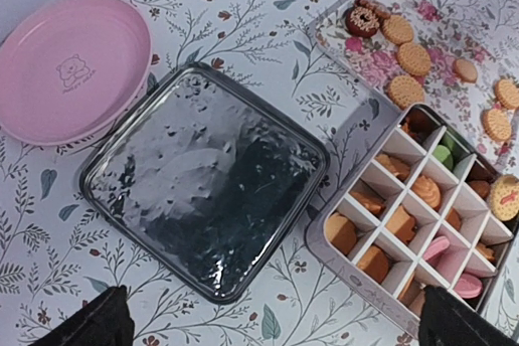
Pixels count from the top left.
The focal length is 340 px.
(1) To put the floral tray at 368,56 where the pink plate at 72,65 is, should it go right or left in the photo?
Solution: Left
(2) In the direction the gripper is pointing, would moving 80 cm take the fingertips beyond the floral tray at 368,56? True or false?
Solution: True
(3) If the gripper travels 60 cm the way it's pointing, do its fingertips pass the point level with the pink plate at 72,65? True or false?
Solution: True
